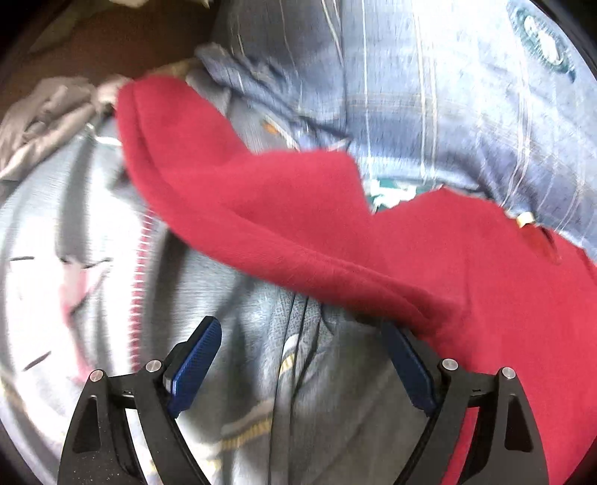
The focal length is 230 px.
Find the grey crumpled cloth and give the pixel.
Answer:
(45, 119)

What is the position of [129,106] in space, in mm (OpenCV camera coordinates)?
(-154, -133, 133)

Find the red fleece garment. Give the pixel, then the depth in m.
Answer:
(284,209), 0.125 m

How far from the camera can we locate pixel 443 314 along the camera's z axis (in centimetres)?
11.8

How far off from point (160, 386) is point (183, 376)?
0.010 m

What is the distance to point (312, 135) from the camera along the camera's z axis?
256mm

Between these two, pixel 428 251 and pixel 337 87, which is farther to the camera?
pixel 337 87

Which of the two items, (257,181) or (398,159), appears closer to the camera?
(257,181)

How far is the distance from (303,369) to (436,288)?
10.6 centimetres

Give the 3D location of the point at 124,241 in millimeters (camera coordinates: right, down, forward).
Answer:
(-96, -7, 100)

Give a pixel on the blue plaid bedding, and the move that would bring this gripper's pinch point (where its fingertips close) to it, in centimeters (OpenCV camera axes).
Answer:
[448, 93], offset (17.7, -22.7, 5.4)

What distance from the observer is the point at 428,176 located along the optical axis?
25.5 cm

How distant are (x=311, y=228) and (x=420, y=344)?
80 mm

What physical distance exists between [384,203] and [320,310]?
147mm

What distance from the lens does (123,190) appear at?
10.8 centimetres

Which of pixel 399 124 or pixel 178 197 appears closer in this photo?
pixel 178 197

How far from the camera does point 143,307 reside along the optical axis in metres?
0.094

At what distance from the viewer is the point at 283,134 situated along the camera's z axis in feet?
0.752

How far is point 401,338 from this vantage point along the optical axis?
3.49 inches

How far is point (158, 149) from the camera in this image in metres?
0.131
